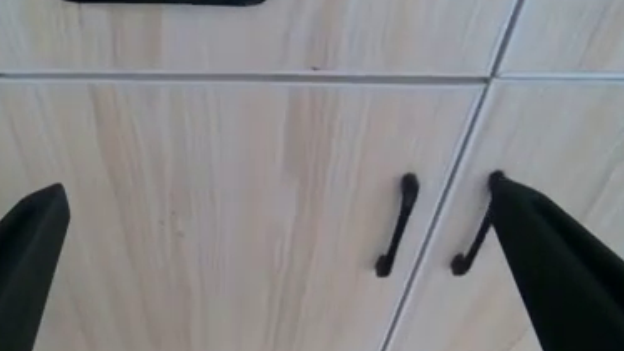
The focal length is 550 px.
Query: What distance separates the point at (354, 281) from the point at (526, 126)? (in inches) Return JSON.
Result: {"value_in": 9}
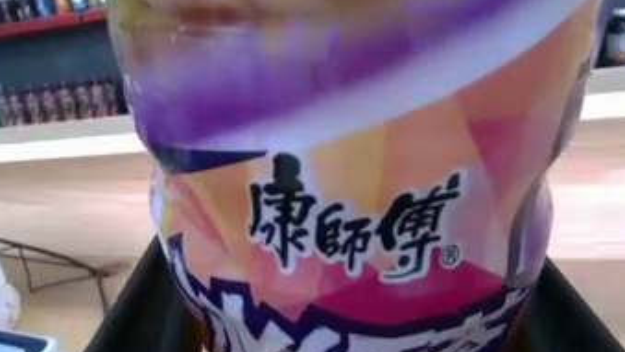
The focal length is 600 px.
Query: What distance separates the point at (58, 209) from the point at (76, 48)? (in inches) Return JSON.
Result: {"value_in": 73}
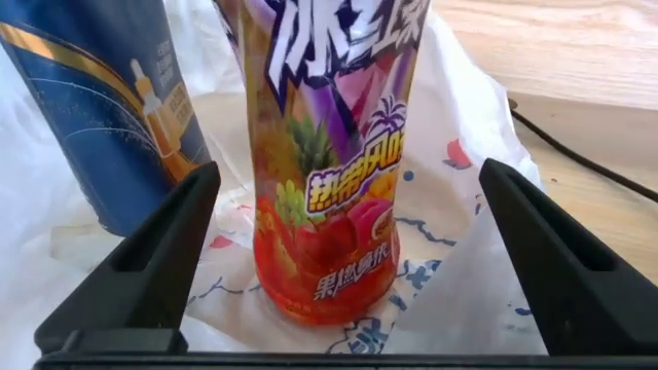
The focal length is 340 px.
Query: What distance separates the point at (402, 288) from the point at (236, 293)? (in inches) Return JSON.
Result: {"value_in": 3}
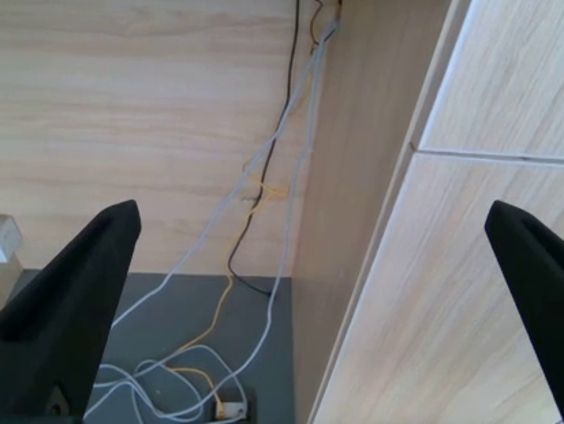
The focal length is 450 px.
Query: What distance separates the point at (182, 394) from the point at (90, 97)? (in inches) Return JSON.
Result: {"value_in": 27}
